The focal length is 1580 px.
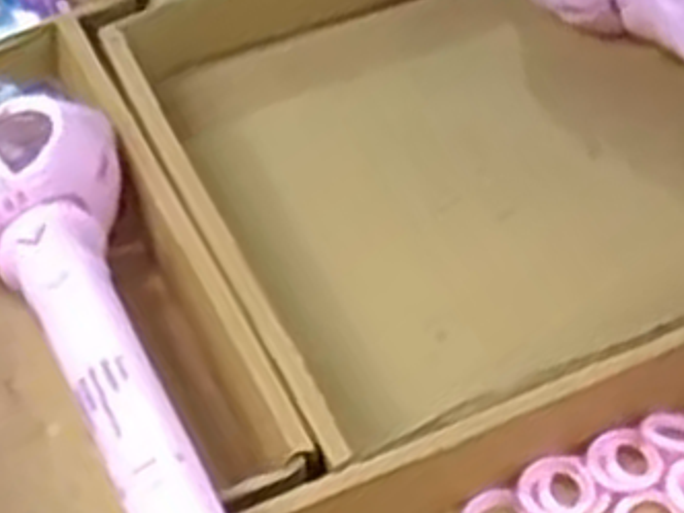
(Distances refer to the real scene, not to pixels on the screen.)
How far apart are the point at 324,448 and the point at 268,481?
1.24 inches

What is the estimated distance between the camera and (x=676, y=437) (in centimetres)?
78.1

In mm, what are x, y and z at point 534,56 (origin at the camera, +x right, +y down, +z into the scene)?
(117, -122, 960)

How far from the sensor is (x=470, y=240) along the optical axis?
2.859 ft

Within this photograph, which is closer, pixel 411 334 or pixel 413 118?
pixel 411 334

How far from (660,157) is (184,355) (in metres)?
0.292

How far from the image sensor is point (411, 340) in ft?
2.739

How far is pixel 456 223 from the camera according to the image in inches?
34.56

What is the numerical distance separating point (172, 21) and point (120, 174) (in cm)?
13.7

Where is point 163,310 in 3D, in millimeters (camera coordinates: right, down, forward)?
(-93, 28, 856)

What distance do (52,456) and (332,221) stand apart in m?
0.195

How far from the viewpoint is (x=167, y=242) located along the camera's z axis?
2.807 ft

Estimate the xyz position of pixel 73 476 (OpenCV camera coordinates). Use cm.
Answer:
(-13.0, 10.8, 79.8)

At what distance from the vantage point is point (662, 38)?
90.3 cm

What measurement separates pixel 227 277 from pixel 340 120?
15.7cm

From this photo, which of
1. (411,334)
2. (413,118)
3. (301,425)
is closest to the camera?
(301,425)

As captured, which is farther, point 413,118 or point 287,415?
point 413,118

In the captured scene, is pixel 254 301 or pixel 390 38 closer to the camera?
pixel 254 301

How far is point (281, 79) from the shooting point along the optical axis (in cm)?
95.0

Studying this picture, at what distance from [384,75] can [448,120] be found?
0.169ft

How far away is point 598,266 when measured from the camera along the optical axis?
33.93 inches

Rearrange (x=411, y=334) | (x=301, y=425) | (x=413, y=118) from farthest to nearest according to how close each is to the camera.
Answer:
(x=413, y=118) > (x=411, y=334) > (x=301, y=425)

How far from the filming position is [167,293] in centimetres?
85.8
